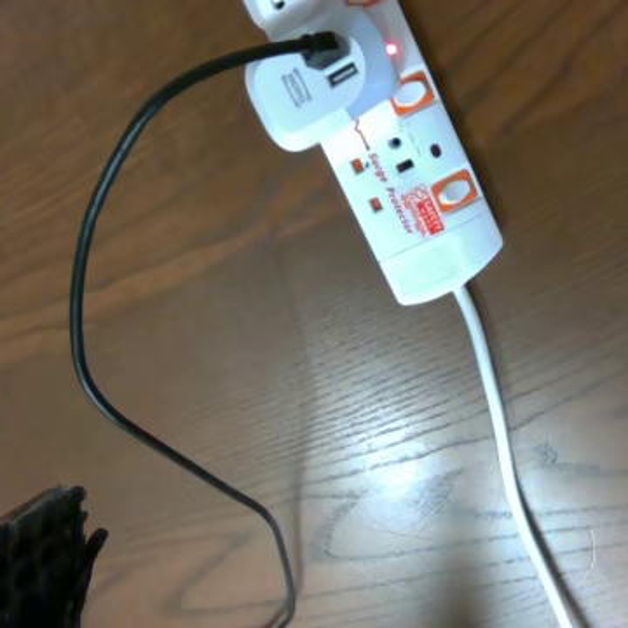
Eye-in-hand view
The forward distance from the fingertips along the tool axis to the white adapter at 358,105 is 21 centimeters.
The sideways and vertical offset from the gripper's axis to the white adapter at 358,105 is 1 centimeter right and 5 centimeters up.
